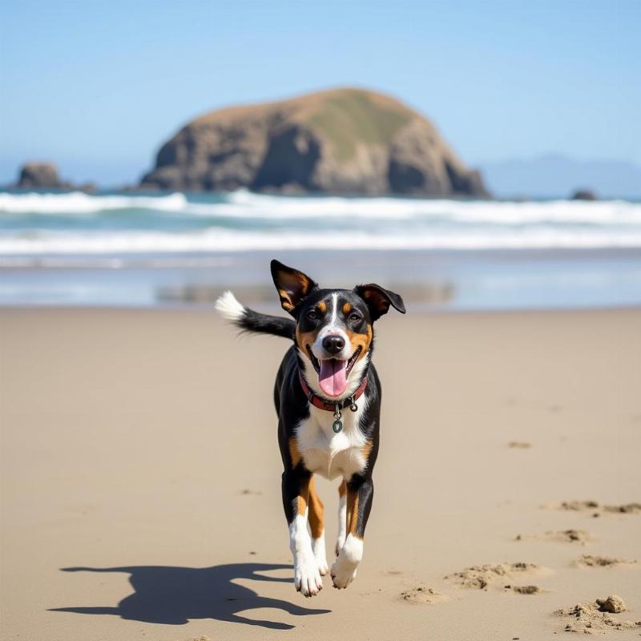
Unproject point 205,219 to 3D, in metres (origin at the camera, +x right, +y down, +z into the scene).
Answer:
(-3.68, -3.24, 32.41)

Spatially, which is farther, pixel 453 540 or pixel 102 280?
pixel 102 280

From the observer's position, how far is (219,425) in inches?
271

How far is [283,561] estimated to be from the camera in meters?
4.70

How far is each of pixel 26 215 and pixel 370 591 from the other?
93.9 feet

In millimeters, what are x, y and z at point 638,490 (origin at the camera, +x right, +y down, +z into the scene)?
(1747, 936, 5574)

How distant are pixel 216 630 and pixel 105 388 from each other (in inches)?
171

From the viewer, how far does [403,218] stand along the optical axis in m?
36.7

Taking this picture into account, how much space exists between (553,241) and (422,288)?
46.0 ft

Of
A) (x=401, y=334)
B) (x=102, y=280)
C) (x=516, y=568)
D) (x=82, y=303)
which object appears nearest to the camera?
(x=516, y=568)

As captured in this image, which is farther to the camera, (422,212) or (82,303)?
(422,212)

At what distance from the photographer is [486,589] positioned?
13.9 feet

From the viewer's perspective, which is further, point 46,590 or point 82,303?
point 82,303

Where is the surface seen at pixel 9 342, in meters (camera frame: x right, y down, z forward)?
(-3.04, 0.21, 9.89)

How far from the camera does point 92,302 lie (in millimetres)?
12797

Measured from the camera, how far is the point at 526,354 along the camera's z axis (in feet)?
30.6

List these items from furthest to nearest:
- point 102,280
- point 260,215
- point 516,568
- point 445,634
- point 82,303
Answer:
point 260,215 → point 102,280 → point 82,303 → point 516,568 → point 445,634

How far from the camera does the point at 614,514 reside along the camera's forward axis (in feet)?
17.1

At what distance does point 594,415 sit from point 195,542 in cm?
338

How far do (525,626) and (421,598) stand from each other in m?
0.46

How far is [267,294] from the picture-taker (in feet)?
44.9

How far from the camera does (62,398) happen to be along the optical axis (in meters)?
7.62

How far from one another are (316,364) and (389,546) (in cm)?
114
